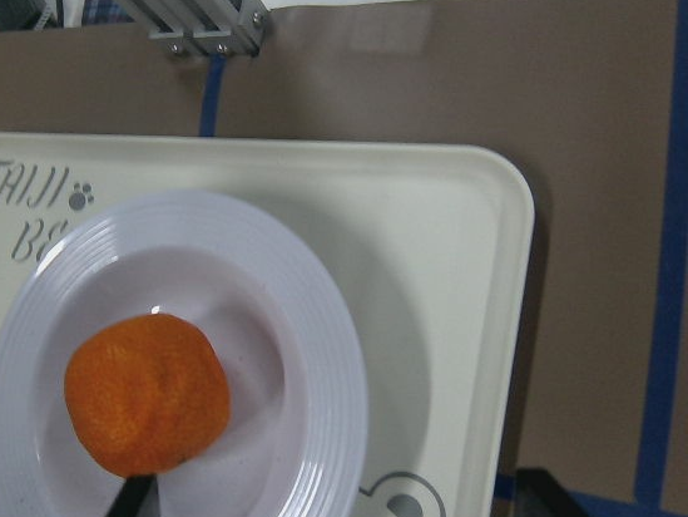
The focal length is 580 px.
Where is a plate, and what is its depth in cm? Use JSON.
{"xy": [260, 505], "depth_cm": 27.7}
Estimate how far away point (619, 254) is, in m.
0.243
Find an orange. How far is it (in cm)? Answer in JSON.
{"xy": [145, 387], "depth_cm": 24.5}
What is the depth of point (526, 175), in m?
0.264
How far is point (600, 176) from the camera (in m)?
0.251
